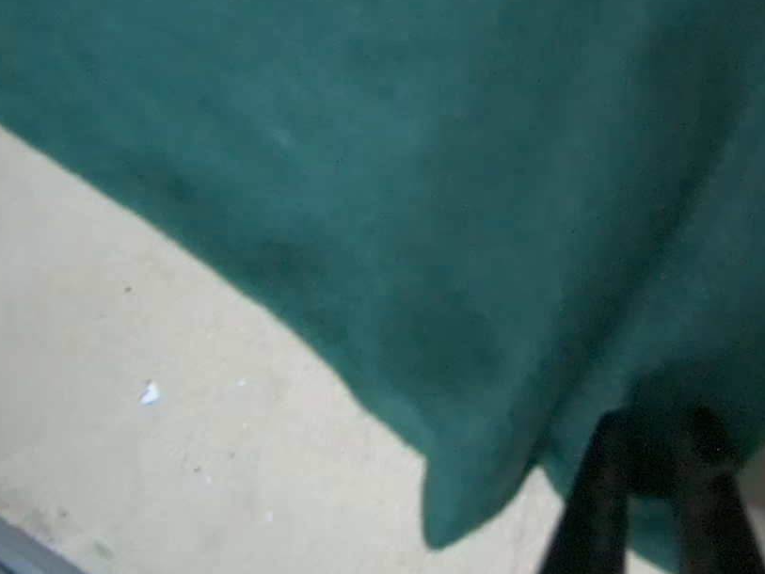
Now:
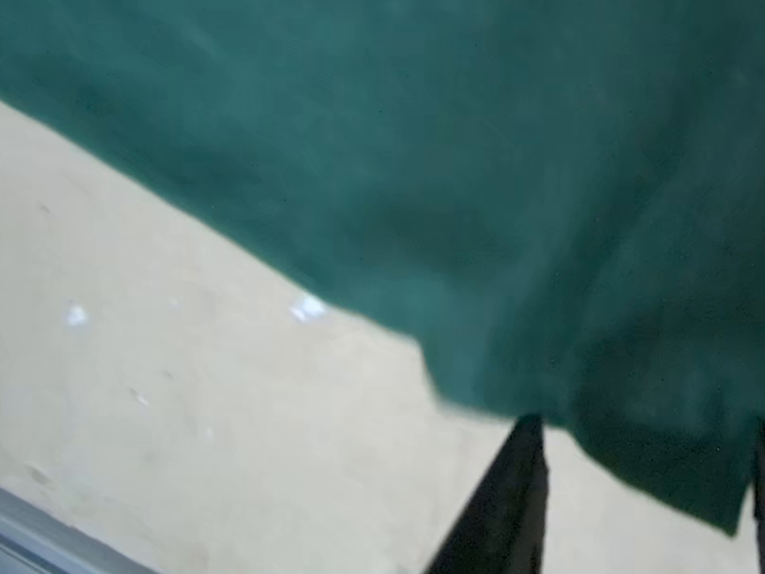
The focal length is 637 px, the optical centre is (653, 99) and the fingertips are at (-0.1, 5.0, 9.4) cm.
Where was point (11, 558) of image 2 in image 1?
out of view
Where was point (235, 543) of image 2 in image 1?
out of view
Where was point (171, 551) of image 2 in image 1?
out of view
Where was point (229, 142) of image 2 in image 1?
[300, 235]
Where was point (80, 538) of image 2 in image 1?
out of view
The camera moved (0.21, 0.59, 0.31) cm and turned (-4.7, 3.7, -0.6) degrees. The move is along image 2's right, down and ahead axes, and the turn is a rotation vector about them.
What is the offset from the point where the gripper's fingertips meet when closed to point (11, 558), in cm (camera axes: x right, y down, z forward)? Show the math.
Match in image 1: out of view, so can't triangulate
Depth by eye: about 21.5 cm
Right of the camera: about -21.8 cm
Down from the camera: about 14.6 cm
From the fingertips = (right, down, depth) - fingertips = (-21.8, 14.6, 21.5) - (-0.1, 5.0, 9.4) = (-21.7, 9.6, 12.1) cm
Between the fingers? no
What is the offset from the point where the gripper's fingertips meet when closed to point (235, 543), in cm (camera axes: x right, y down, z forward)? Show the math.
Match in image 1: out of view, so can't triangulate
Depth by eye: about 16.1 cm
Right of the camera: about -10.6 cm
Down from the camera: about 10.6 cm
From the fingertips = (right, down, depth) - fingertips = (-10.6, 10.6, 16.1) - (-0.1, 5.0, 9.4) = (-10.5, 5.6, 6.7) cm
Between the fingers? no
